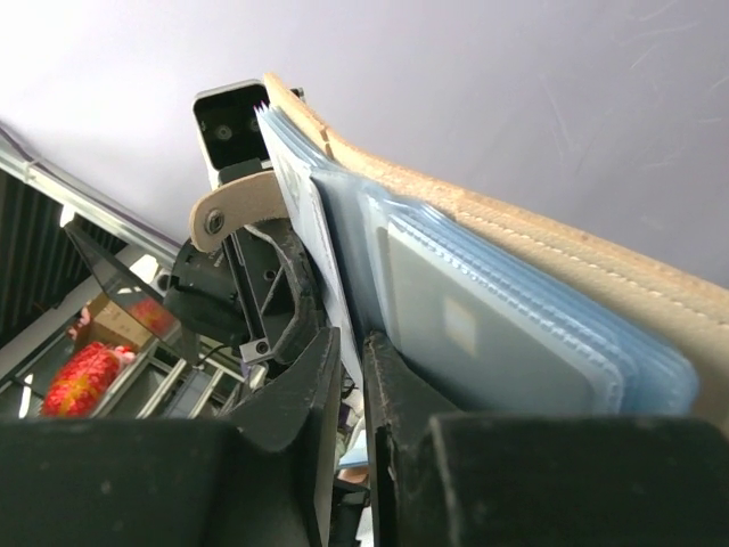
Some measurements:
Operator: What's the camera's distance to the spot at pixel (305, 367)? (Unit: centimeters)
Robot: about 10.8 centimeters
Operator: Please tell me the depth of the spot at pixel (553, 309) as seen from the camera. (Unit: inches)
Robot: about 2.9 inches
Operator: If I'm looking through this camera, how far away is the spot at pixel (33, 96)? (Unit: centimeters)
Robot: about 64.1 centimeters
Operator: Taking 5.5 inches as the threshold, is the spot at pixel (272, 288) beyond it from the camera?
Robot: yes
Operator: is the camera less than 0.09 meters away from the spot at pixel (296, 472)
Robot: yes
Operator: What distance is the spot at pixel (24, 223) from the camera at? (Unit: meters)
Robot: about 3.243 meters
